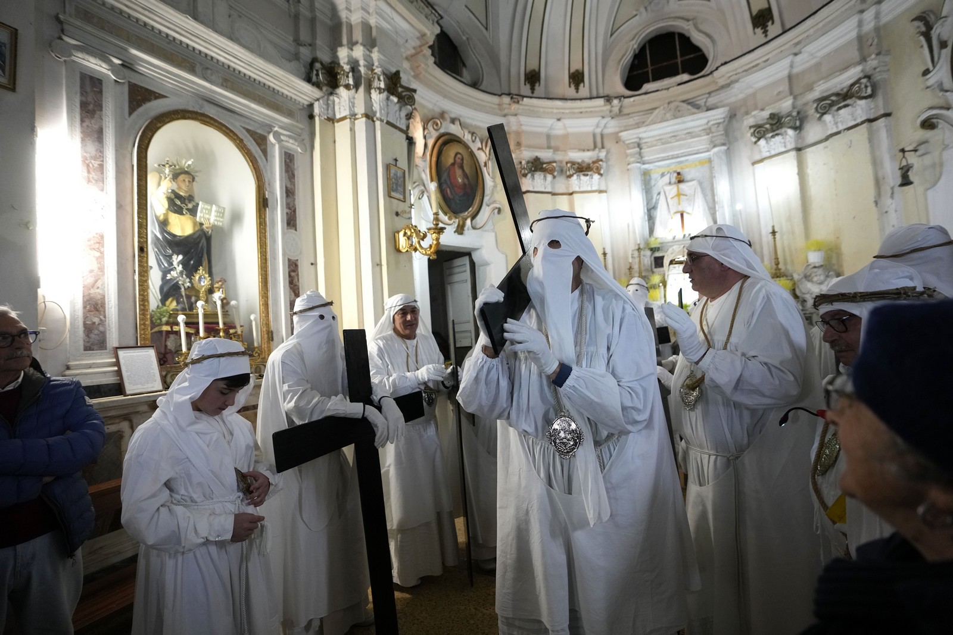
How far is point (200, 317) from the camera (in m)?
4.750
